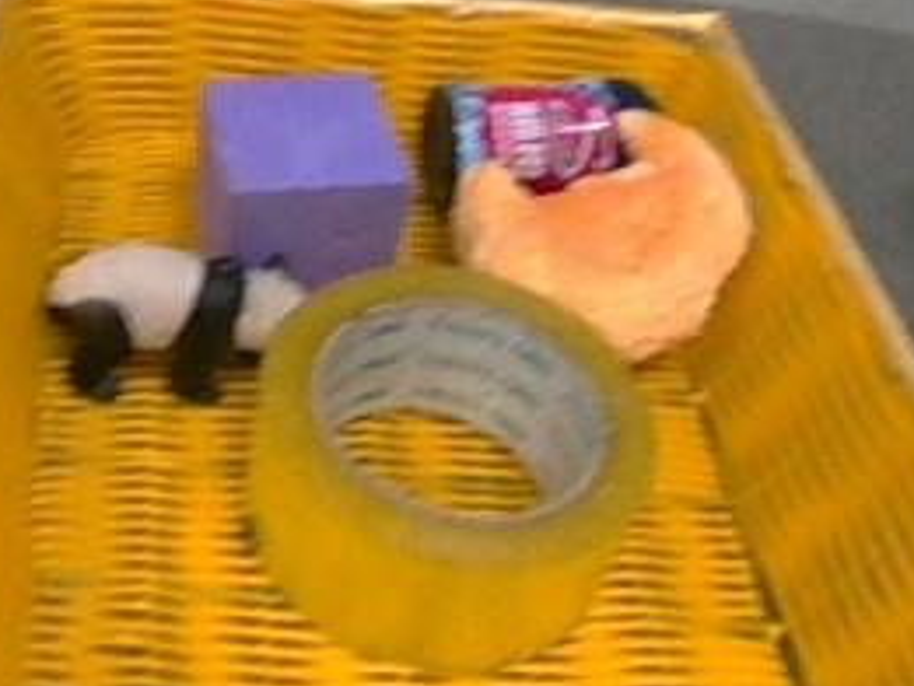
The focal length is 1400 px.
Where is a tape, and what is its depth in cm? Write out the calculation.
Pixel: (435, 586)
Edges: (262, 390), (614, 547)
Size in the image = √((614 − 262)² + (547 − 390)²) = 385 px
True size ≈ 10.0 cm
Depth = focal length × true size ÷ size in the image = 1400 × 10.0 ÷ 385 = 36.4 cm
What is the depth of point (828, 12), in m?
0.695
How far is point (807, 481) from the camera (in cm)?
41.1
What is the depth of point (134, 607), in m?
0.376
